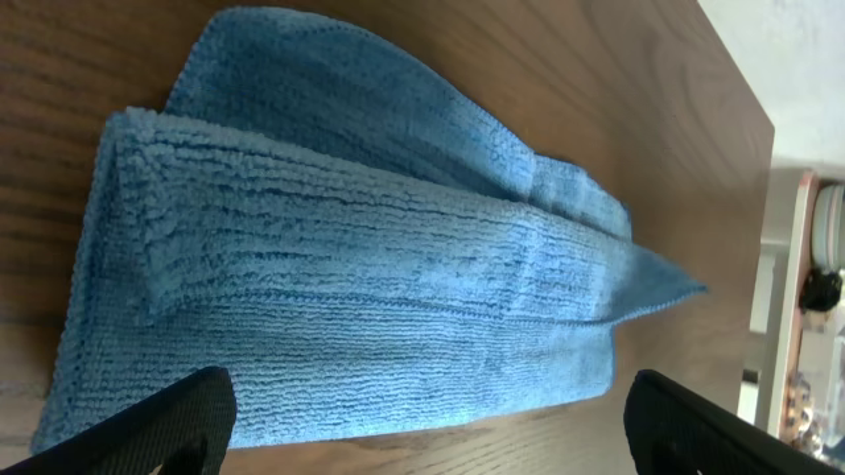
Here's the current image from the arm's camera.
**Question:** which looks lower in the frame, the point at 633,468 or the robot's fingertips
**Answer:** The point at 633,468.

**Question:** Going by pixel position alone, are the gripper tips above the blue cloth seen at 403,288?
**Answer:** No.

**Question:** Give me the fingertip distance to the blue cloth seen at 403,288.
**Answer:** Approximately 6.3 centimetres.

